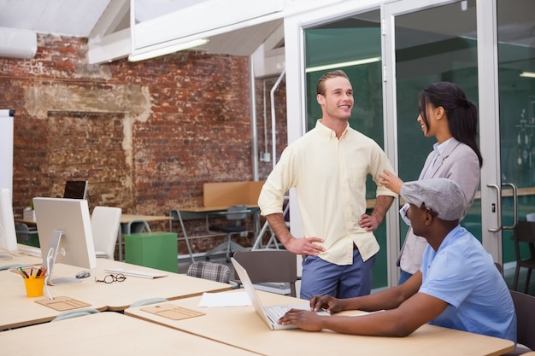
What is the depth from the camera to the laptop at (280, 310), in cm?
263.3
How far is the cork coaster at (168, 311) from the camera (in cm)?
287.1
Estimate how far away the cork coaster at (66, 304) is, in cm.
317.0
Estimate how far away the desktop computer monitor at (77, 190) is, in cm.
804.7
